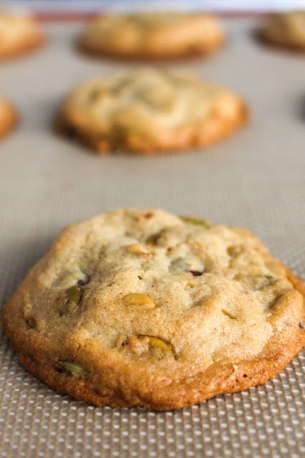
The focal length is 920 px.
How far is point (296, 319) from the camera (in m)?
0.24
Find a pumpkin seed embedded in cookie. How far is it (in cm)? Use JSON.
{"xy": [196, 221], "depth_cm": 26.8}
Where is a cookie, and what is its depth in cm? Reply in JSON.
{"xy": [149, 111], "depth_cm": 33.0}
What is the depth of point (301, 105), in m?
0.36
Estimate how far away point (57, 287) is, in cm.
24.6
